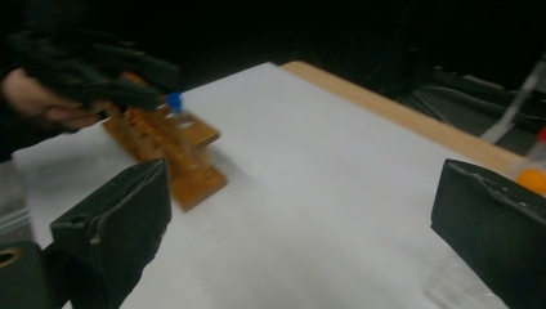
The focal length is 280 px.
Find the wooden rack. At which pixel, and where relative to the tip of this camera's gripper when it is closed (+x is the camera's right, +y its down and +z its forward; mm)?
(174,148), offset (-150, -14, 290)

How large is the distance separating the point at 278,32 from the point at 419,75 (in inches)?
32.73

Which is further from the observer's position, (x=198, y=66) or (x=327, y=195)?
(x=198, y=66)

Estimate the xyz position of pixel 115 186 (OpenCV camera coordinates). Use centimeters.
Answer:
(-4.0, 0.8, 7.1)

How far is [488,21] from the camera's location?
5.636 feet

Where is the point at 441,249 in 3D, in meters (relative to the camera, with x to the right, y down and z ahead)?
(0.180, 0.102, 0.297)

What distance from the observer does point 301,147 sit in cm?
42.7

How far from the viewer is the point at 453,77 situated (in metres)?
1.937

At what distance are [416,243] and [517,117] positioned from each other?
5.749 ft

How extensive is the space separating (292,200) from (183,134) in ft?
0.500

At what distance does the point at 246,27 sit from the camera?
1.297 m

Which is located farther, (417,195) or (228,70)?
(228,70)

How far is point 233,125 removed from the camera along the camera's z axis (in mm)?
473

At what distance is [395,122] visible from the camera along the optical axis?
1.666 feet

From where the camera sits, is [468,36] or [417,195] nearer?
[417,195]

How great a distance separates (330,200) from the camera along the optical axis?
1.143 feet

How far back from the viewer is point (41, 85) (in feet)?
0.784

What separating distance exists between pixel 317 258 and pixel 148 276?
6.69 inches
